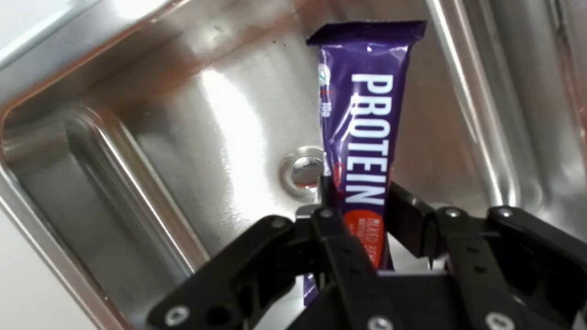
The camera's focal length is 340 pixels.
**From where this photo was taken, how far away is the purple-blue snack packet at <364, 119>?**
13.2 cm.

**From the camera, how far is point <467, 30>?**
28.0 cm.

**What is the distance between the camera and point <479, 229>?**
11.6 cm.

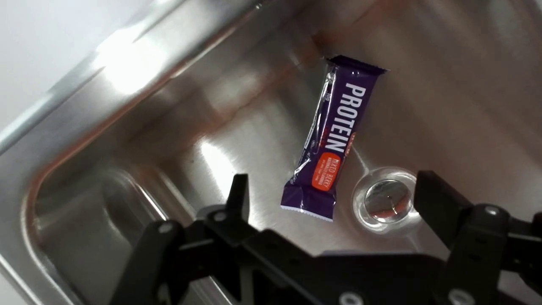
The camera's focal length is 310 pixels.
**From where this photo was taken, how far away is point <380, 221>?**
28.9 cm.

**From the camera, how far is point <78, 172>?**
22.6 cm.

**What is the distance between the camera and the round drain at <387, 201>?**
28.5 cm.

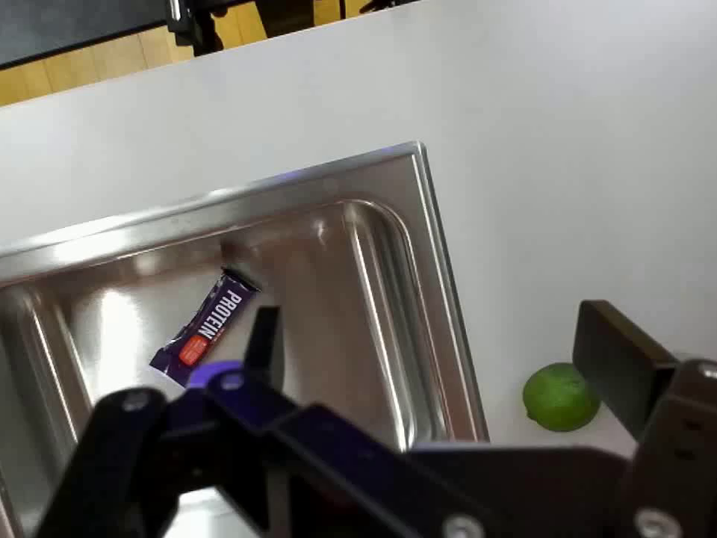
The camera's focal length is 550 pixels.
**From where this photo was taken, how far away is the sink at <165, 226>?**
45.1 cm.

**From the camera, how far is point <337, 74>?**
54.3 cm.

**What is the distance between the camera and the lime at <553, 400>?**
56.2 cm.

